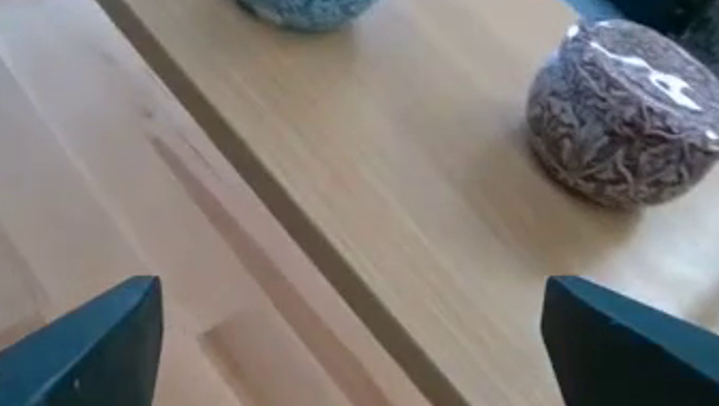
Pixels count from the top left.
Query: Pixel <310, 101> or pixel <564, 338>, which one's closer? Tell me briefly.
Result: Looks like pixel <564, 338>.
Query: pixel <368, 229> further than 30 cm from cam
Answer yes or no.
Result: No
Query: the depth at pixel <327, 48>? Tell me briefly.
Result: Roughly 23.9 cm.
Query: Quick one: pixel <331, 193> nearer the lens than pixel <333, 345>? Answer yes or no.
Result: Yes
